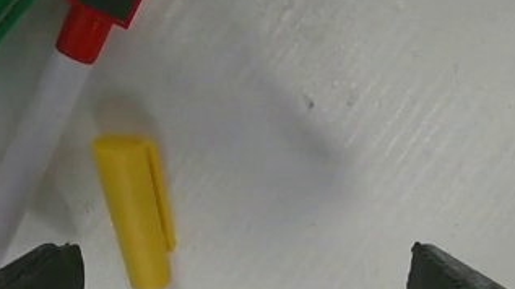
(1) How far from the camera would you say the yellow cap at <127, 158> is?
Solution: 14.5 centimeters
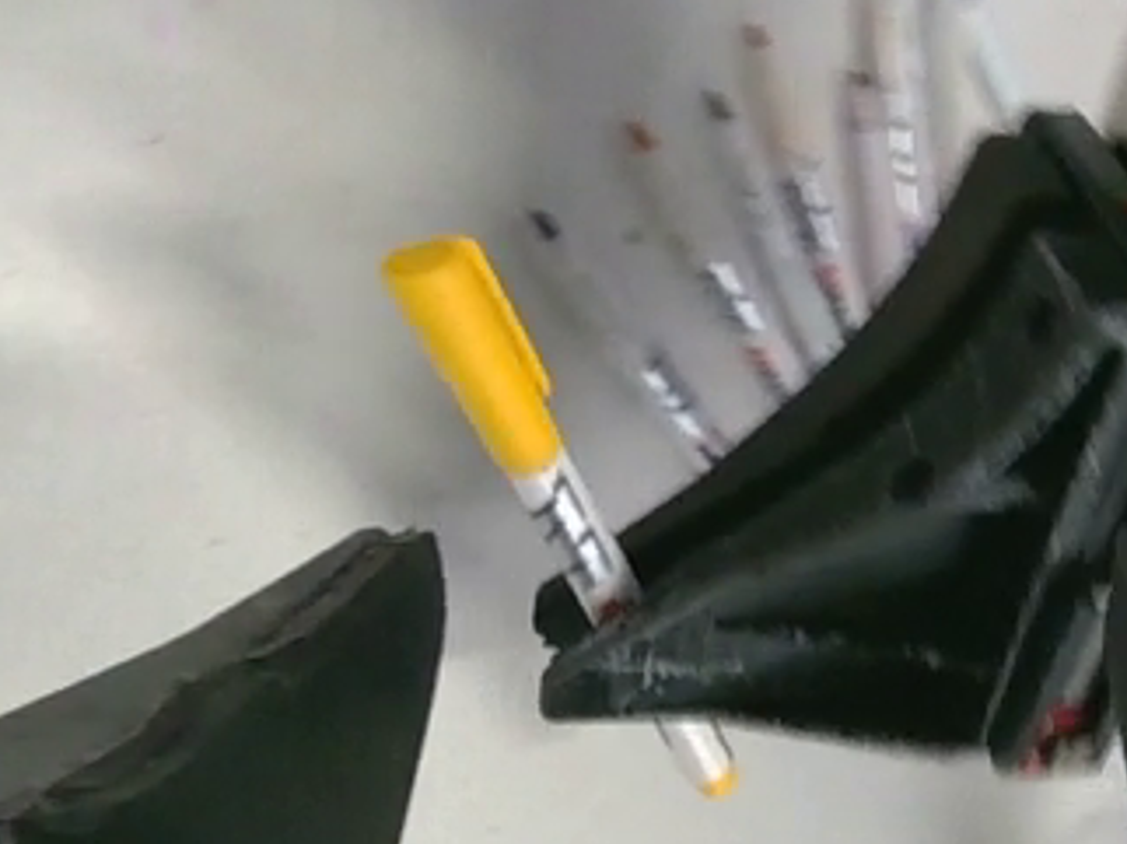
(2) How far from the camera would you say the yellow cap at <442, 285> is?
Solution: 18.3 centimeters
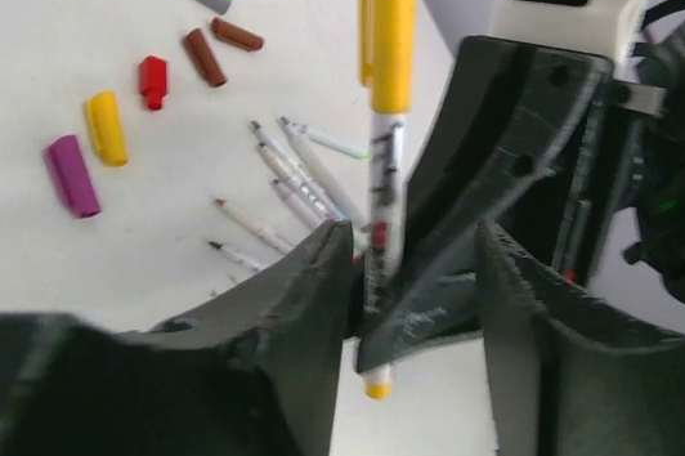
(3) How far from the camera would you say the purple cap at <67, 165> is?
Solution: 24.5 centimeters
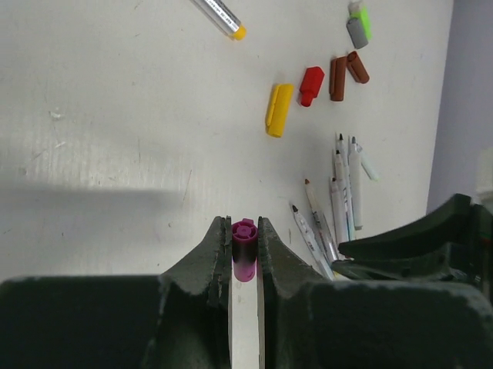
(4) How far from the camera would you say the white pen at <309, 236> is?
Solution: 29.3 centimeters
